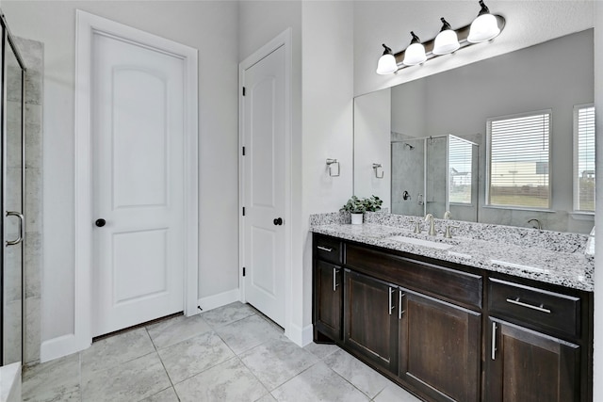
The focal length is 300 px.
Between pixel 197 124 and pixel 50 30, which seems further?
pixel 197 124

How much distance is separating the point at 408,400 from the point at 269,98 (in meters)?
2.29

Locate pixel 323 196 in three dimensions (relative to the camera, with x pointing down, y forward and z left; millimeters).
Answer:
(-37, 2301, -172)

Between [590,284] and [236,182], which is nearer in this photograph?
[590,284]

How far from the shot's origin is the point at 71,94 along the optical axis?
201 cm

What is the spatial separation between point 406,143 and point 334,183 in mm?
616

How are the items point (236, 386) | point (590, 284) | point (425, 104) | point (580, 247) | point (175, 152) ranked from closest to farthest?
1. point (590, 284)
2. point (580, 247)
3. point (236, 386)
4. point (425, 104)
5. point (175, 152)

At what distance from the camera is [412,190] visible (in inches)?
86.6

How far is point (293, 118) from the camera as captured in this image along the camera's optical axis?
221 centimetres

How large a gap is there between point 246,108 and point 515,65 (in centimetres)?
204

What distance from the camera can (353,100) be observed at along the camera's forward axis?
8.21 feet

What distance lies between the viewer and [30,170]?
6.20 feet

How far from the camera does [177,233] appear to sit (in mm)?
2574

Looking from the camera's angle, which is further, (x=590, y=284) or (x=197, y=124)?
(x=197, y=124)

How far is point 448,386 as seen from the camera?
4.71ft

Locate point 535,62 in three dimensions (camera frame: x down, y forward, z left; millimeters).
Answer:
(-746, 1598, -1262)

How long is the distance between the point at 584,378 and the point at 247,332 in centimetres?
197

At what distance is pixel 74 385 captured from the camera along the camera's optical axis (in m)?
1.73

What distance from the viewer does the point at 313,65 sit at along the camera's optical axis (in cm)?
219

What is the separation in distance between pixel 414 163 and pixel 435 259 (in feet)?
3.08

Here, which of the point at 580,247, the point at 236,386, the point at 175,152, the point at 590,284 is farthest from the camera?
the point at 175,152

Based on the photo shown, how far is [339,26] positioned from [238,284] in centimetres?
248

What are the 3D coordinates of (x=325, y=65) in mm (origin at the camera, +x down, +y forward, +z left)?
(-1043, 2279, -185)
